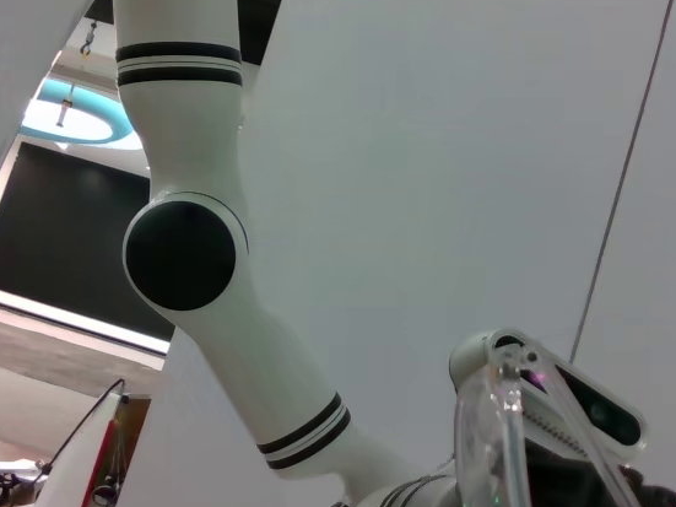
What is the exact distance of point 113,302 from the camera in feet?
15.20

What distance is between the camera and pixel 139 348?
4590mm

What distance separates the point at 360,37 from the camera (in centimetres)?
80.9

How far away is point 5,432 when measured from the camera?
4024mm

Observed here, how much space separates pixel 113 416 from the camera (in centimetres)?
216.8

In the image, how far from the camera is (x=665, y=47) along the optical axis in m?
0.77

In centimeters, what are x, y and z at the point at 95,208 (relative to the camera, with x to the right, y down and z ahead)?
(-154.2, -28.9, 473.8)

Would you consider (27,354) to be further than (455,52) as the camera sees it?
Yes

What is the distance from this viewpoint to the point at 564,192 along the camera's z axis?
2.489 ft

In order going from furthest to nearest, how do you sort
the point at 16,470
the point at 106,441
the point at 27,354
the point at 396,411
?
the point at 27,354
the point at 16,470
the point at 106,441
the point at 396,411

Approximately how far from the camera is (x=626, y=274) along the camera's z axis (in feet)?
2.44

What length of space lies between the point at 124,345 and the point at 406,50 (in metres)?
4.12

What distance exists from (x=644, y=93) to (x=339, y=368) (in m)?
0.42

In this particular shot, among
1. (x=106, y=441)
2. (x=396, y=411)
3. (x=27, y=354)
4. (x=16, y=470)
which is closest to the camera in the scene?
(x=396, y=411)

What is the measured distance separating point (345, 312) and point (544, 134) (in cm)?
27.6

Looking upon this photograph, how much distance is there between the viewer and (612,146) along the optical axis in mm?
761

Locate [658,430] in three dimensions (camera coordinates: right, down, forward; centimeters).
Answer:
(30.9, 17.1, 72.6)

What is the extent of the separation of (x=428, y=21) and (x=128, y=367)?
4073 millimetres

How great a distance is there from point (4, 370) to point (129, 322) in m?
0.74

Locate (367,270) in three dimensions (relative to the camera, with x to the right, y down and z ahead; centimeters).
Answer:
(3.1, 1.8, 76.9)

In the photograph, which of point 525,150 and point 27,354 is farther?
point 27,354

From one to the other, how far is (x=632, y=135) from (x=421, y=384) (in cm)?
33.2

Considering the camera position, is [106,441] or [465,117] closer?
[465,117]
